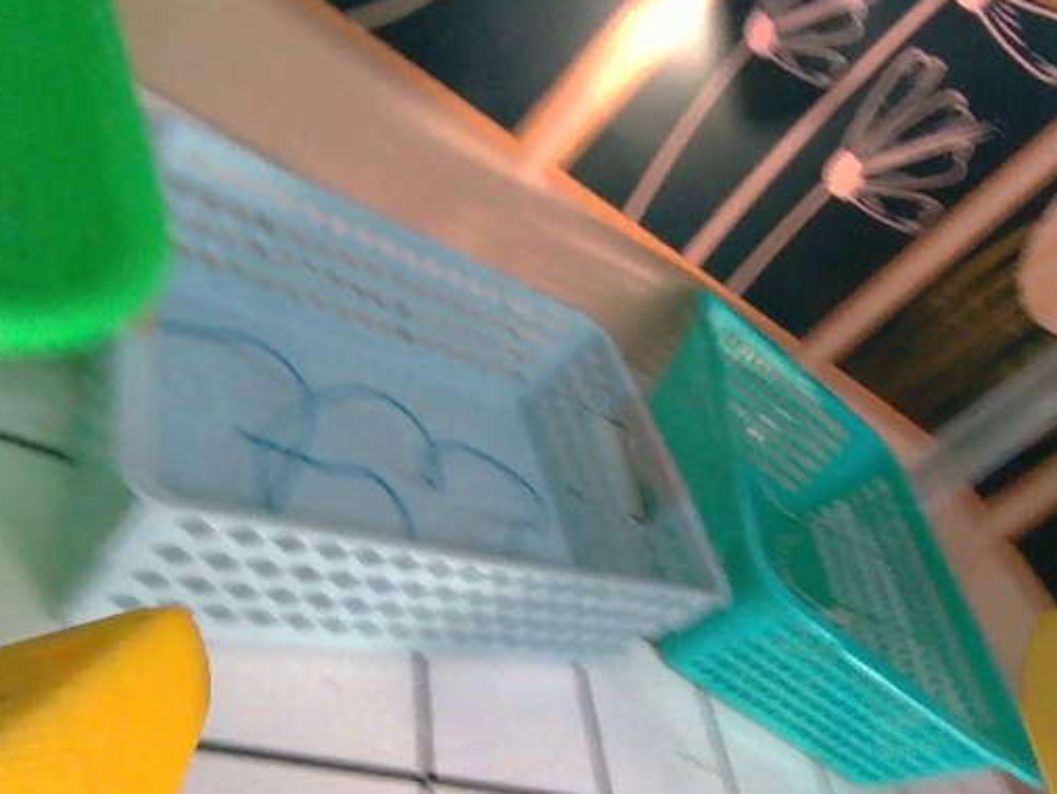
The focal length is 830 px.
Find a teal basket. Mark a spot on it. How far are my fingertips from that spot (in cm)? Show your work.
Where the fingertips would meet: at (612, 652), depth ≈ 9.4 cm
Teal basket: at (847, 644), depth ≈ 41.5 cm
Ahead = object depth - fingertip depth = 41.5 - 9.4 = 32.1 cm
Right of the fingertips ≈ 12.3 cm
Down from the fingertips ≈ 11.4 cm
Distance = √(ahead² + right² + down²) = √(32.1² + 12.3² + 11.4²) = 36.2 cm
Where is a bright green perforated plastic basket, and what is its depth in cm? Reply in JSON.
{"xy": [49, 201], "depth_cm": 29.5}
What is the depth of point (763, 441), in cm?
75.3
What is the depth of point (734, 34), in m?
0.574
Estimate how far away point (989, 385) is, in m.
0.882
